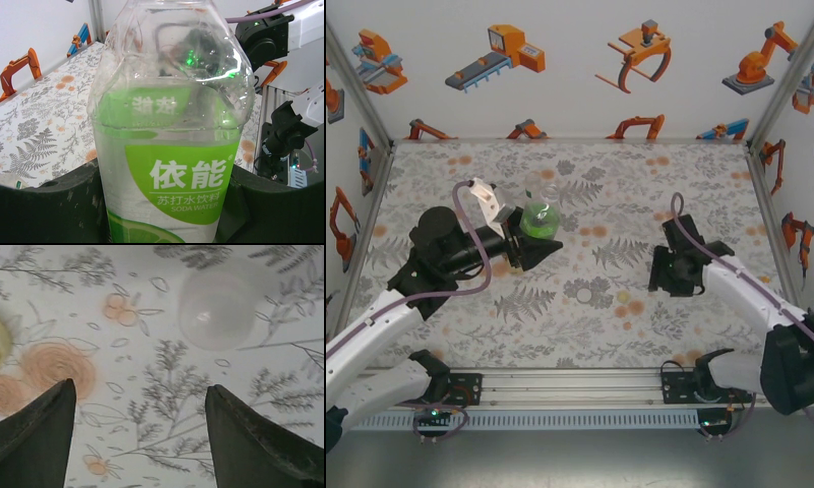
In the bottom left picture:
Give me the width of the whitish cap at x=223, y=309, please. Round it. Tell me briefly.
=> roughly 3 cm
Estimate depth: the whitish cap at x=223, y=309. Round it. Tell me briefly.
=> Roughly 17 cm.
